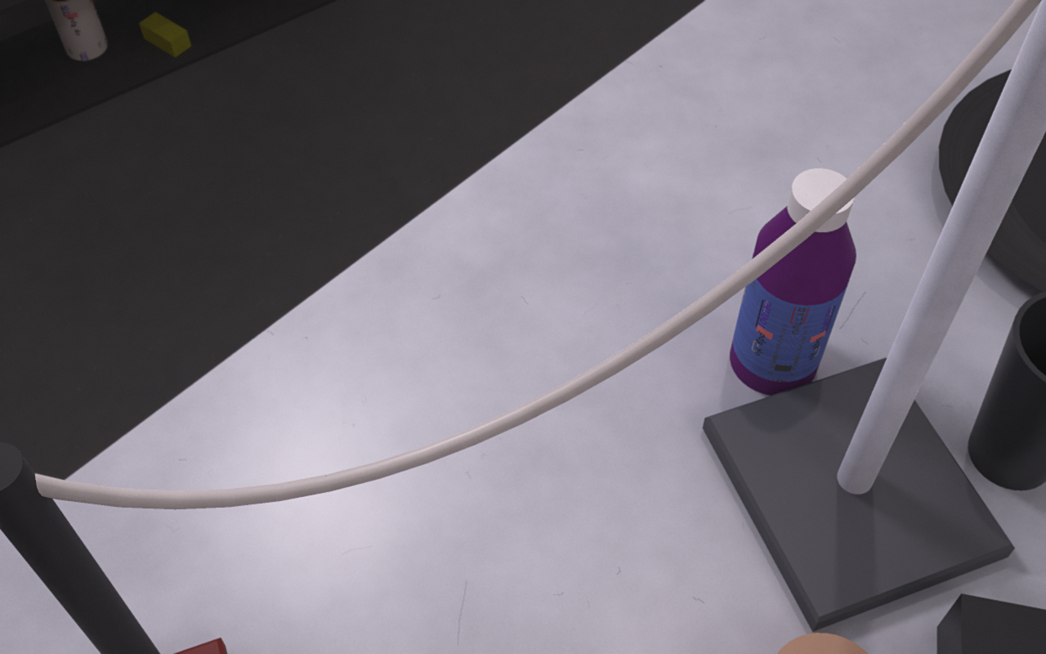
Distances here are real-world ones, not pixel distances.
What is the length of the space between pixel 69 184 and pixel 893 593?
164.8cm

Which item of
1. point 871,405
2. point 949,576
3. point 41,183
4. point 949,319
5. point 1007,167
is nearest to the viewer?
point 1007,167

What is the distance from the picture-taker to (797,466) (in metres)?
0.62

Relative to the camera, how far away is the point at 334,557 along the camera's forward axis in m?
0.61

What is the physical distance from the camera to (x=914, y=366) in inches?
20.41

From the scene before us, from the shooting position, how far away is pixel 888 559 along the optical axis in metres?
0.59

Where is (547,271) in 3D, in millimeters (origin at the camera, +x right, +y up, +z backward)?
(15, 34, -722)

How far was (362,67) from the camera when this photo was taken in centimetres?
206.5

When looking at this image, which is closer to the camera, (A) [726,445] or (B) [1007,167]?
(B) [1007,167]

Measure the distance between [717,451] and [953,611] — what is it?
144mm

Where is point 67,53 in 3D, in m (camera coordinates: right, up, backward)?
(-0.800, 0.480, -2.063)

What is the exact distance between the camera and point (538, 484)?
2.084ft

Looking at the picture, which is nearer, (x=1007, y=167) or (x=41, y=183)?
(x=1007, y=167)

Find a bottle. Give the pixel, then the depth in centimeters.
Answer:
[794, 293], 59.3 centimeters

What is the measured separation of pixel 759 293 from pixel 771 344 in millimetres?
36

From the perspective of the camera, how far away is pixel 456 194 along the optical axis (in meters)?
0.76

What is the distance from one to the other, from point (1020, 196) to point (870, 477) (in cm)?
26.1

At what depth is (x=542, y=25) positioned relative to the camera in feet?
6.98
